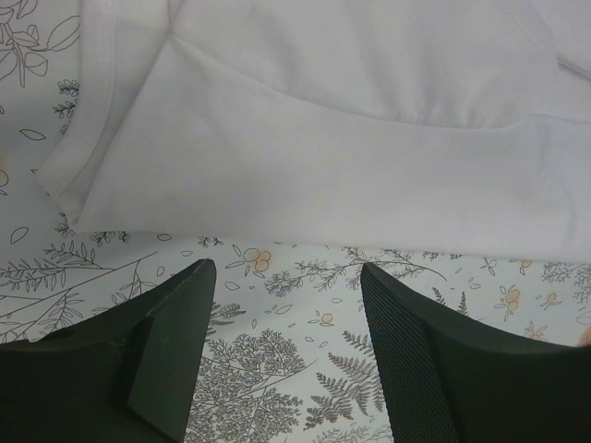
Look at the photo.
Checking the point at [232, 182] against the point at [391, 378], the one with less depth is the point at [391, 378].
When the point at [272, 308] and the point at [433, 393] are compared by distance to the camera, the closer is the point at [433, 393].
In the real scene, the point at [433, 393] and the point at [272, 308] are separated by 0.163 m, point to point.
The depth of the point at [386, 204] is 0.225 m.
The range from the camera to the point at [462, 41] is 0.201 m.
